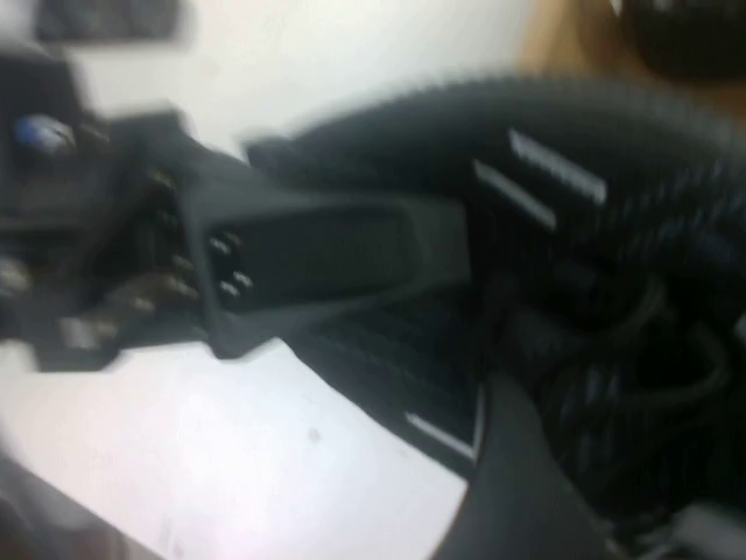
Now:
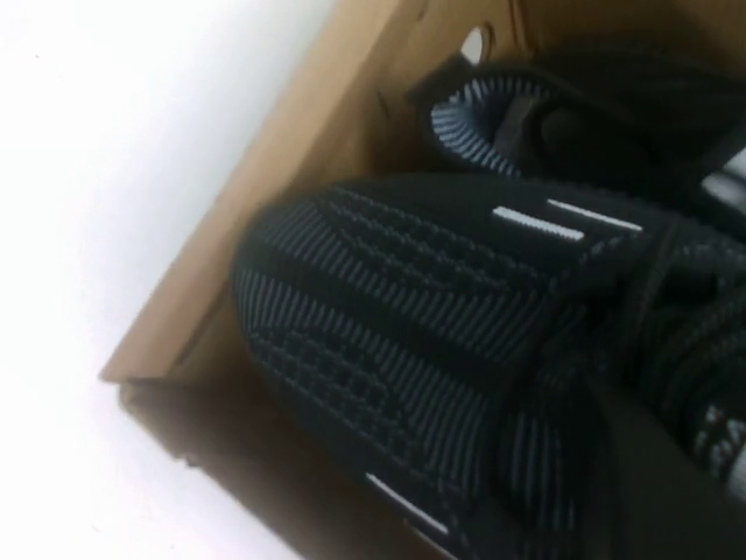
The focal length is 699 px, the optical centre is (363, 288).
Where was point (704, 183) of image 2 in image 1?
out of view
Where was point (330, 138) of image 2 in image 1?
[569, 44]
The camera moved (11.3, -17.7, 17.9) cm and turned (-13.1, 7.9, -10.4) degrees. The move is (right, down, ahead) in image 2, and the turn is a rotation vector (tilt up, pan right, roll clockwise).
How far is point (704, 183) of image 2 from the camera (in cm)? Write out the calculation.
Same point in image 1: out of view, so can't triangulate
Estimated depth ≈ 17.5 cm
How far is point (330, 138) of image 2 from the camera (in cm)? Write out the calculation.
Same point in image 1: (569, 44)
Lens distortion: small
Corrected for the turn = (569, 44) rotated by (13.1, -7.9, 10.4) degrees = (542, -103)
Parallax in y = -103 - 138 = -241 px
Pixels from centre = -103 - 288 = -391 px
Depth = (focal length * move down - pixels from centre * move ahead) / parallax = (699 * (-17.7) - (-391) * 17.9) / (-241) = (-12372.3 - (-6998.9)) / (-241) = -5373.4 / (-241) = 22.3 cm
